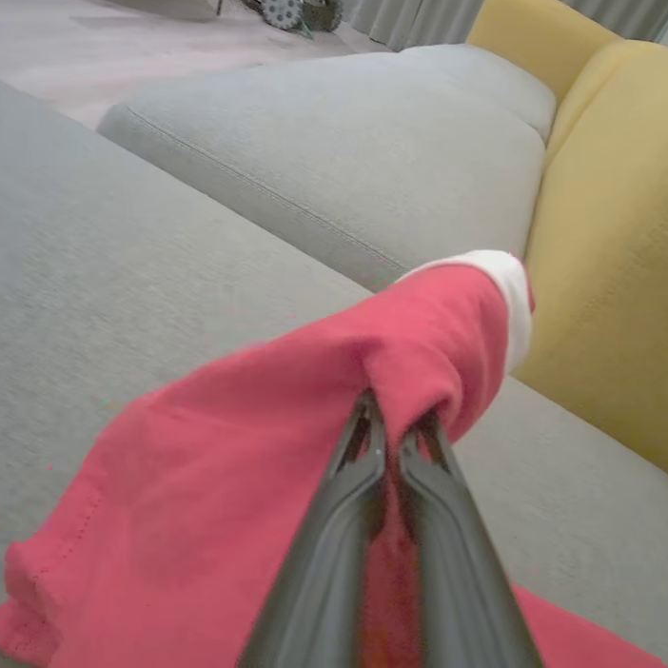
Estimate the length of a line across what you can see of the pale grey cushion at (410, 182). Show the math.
Actual span: about 50.2 cm
Opposite edges: (222, 74), (524, 248)
Span in pixels = sqrt((524 - 222)^2 + (248 - 74)^2) = 349 px
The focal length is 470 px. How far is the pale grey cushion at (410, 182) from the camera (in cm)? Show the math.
Distance = focal length * actual span / span in pixels = 470 * 50.2 / 349 = 67.6 cm
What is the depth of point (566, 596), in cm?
26.1
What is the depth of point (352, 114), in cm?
71.6
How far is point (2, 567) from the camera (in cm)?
16.6
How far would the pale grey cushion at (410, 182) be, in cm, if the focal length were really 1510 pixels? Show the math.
Distance = focal length * actual span / span in pixels = 1510 * 50.2 / 349 = 217.2 cm
